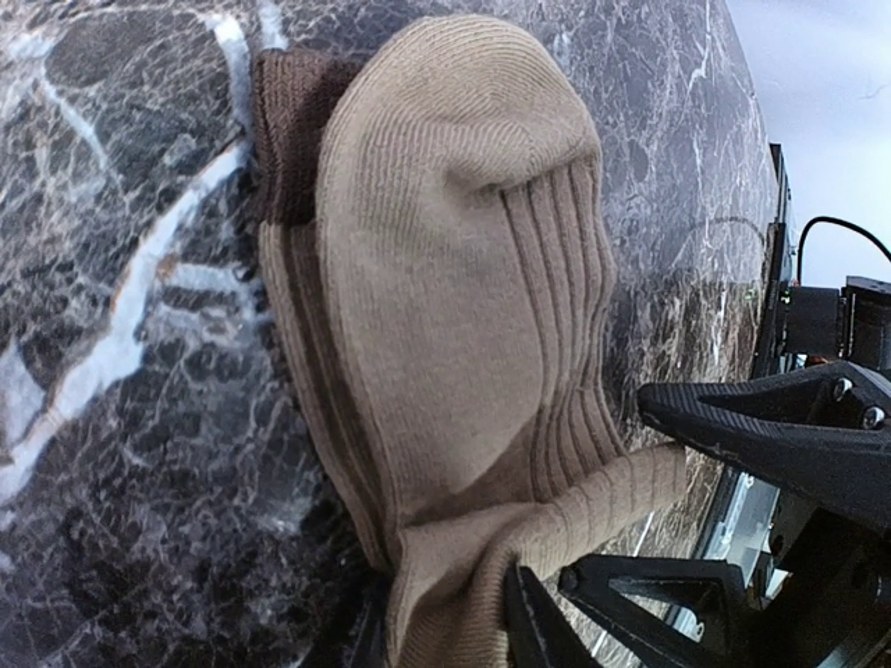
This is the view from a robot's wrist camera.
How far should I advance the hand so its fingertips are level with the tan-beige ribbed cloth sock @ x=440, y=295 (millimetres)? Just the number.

23

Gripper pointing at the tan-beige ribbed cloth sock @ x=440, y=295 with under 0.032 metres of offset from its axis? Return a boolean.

False

